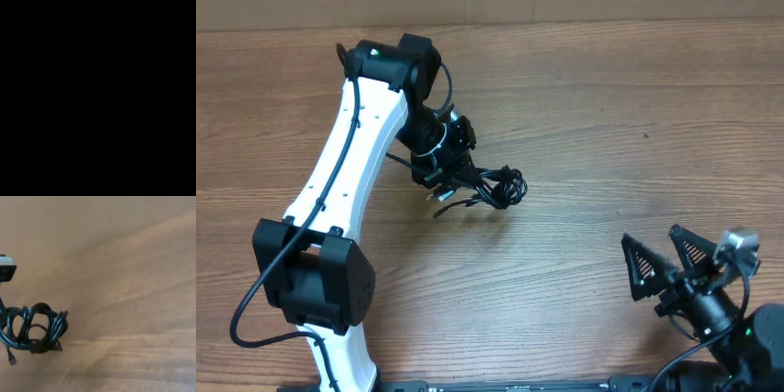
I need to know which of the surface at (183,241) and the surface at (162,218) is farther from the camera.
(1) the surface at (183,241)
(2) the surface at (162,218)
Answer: (2) the surface at (162,218)
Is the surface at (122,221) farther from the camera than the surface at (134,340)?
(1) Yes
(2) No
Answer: (1) Yes
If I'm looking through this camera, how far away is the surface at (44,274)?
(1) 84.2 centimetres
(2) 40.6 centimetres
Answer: (1) 84.2 centimetres
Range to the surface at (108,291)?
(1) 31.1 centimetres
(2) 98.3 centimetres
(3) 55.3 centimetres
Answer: (3) 55.3 centimetres
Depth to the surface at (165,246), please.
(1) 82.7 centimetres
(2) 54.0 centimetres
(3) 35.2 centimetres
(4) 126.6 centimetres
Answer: (2) 54.0 centimetres
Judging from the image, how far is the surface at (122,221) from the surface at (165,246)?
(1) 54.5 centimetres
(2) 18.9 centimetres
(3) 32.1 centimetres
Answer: (2) 18.9 centimetres
